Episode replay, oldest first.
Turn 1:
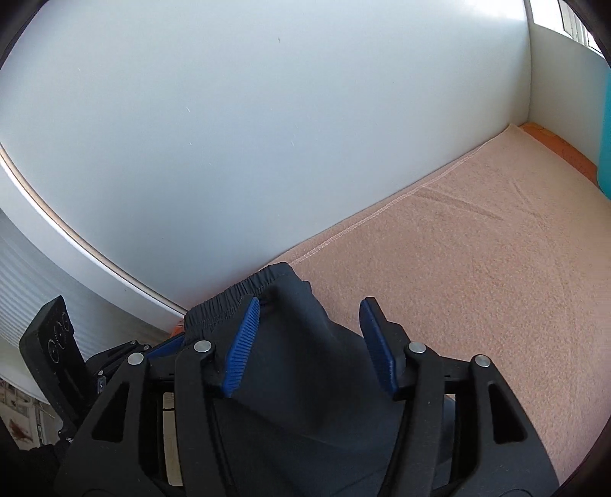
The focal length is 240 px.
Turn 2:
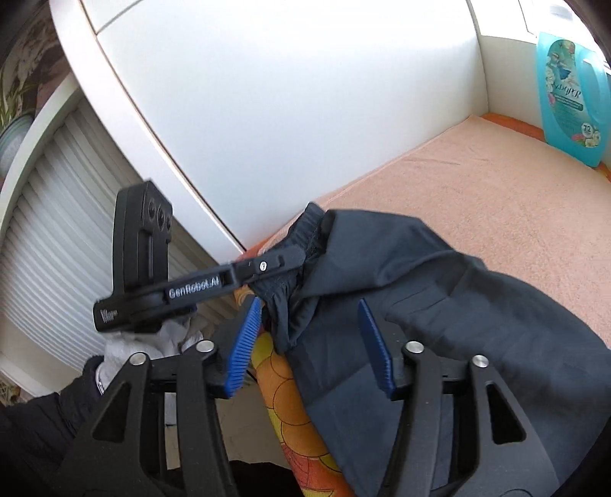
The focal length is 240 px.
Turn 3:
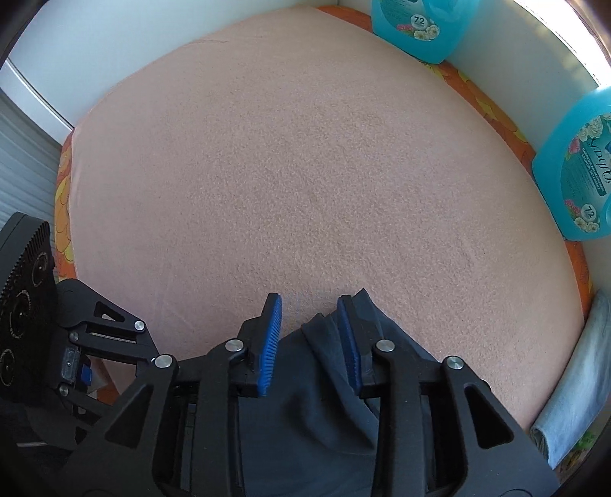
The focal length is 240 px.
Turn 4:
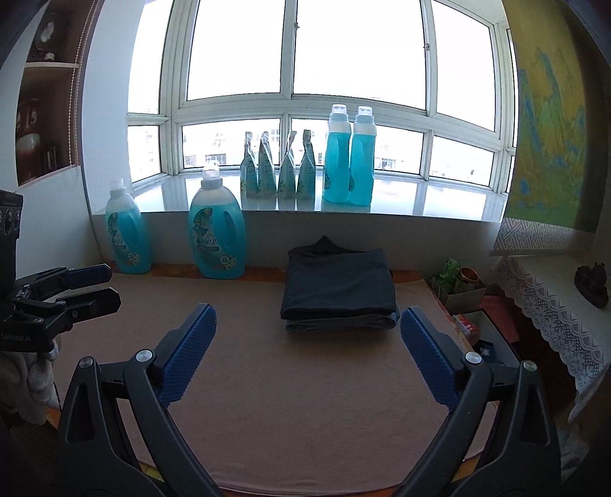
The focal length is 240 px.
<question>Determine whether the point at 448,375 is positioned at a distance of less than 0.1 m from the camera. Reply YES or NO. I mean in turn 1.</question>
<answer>YES.</answer>
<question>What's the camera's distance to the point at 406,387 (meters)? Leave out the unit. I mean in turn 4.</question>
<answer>0.341</answer>
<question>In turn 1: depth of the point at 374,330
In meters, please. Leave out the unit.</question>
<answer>0.089</answer>
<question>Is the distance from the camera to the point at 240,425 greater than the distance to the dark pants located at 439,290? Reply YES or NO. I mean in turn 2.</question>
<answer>YES.</answer>
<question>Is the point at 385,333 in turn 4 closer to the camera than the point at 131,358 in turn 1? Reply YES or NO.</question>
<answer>NO.</answer>
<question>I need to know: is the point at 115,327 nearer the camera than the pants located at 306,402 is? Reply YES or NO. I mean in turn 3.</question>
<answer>YES.</answer>
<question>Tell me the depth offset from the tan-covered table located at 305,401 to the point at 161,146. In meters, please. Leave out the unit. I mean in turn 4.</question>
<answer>0.822</answer>
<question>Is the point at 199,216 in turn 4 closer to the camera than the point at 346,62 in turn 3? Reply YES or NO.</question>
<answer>NO.</answer>
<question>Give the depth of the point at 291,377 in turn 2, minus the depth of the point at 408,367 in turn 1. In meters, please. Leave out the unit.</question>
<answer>0.101</answer>
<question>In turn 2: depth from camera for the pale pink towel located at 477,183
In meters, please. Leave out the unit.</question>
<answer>0.227</answer>
